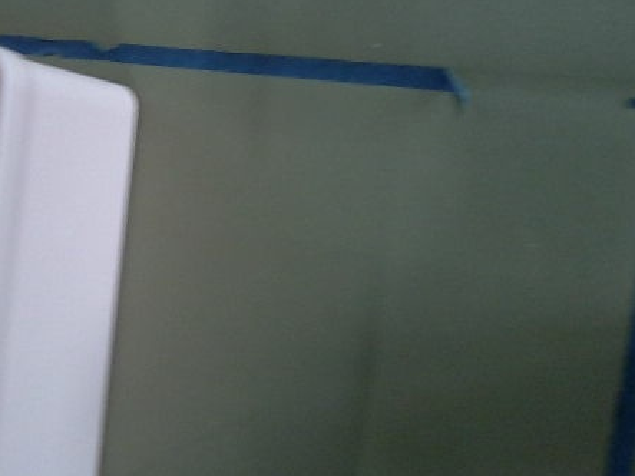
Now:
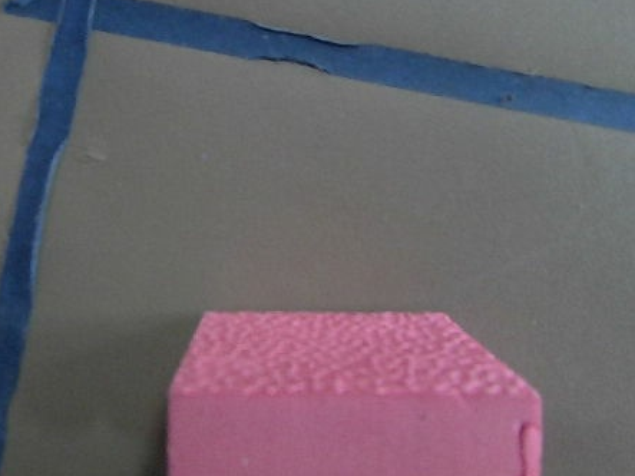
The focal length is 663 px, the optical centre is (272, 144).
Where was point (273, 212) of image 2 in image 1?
out of view
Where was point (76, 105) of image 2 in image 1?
out of view
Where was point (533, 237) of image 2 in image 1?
out of view
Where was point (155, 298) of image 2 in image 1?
out of view
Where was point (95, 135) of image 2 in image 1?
out of view
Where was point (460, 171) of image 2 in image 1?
out of view
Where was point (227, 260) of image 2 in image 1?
out of view
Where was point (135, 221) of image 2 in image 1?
out of view
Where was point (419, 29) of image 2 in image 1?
out of view
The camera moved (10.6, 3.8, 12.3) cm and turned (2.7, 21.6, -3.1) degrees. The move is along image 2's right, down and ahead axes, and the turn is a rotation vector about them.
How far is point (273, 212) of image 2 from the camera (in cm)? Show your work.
In image 1: out of view, so can't triangulate
Estimated depth ~ 17.3 cm
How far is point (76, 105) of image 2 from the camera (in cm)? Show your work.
In image 1: out of view, so can't triangulate
Estimated depth ~ 17.4 cm
